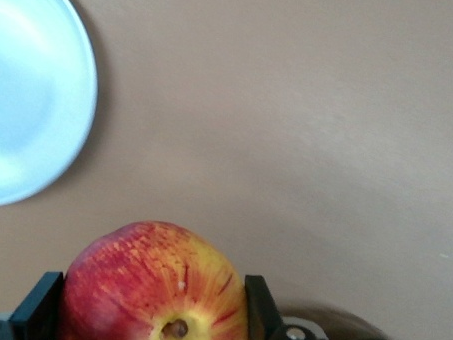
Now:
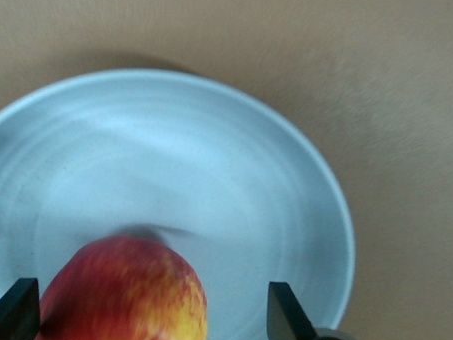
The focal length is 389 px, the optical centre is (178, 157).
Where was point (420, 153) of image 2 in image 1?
[163, 34]
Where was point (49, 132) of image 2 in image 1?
out of view
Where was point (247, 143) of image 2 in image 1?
out of view
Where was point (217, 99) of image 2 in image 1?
out of view
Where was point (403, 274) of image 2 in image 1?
[157, 126]
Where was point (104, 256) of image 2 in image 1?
moved
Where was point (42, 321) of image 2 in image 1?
on the gripper
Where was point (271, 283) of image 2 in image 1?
on the gripper
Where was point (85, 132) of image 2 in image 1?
out of view
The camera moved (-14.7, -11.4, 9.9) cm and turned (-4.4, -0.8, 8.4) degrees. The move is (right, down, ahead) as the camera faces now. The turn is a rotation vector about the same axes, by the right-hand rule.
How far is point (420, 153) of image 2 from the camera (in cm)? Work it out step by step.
In image 1: (163, 34)
Lens distortion: small
Corrected for the turn = (163, 34) rotated by (4.4, 0.8, -8.4) degrees = (148, 4)
Shift in x = 148 - 420 = -272 px
Pixels from centre = 148 - 178 = -30 px
Depth = (focal length · move right - pixels from centre · move ahead) / shift = (389 · (-14.7) - (-30) · 9.9) / (-272) = (-5718.3 - (-297)) / (-272) = -5421.3 / (-272) = 19.9 cm
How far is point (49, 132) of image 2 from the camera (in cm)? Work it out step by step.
In image 1: out of view, so can't triangulate
Estimated depth ≈ 17.2 cm
